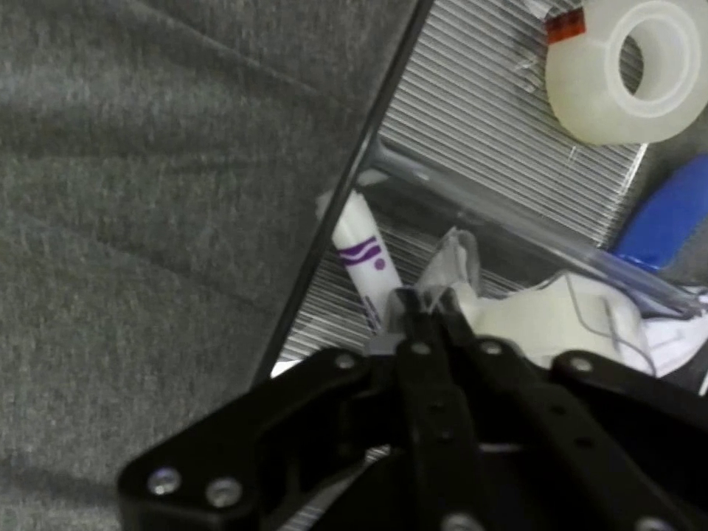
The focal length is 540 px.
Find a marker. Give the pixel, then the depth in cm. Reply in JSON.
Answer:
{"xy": [366, 254], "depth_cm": 18.6}

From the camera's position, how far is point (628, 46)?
0.207 metres

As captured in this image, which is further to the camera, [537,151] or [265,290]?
[537,151]

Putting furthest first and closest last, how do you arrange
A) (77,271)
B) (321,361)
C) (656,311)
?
(656,311), (77,271), (321,361)

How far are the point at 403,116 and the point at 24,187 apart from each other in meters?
0.129

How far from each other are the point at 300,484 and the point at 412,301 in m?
0.067

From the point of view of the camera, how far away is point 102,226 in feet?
0.580

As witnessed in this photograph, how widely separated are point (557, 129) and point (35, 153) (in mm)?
188

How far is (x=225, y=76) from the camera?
0.584ft

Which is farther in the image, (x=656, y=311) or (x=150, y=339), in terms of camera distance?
(x=656, y=311)

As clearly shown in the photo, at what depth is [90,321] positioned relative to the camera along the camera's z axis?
7.15 inches

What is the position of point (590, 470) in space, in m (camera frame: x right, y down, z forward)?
(0.035, 0.031, 0.082)

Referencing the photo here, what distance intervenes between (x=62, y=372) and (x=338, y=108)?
132mm

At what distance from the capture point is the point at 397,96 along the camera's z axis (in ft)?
0.638

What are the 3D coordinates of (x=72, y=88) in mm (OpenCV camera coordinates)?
(-88, -55, 166)

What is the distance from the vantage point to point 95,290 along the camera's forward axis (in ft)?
0.590

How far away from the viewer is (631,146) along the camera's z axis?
22.3cm

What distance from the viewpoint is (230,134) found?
18.2cm

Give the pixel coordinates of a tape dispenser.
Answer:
(552, 317)
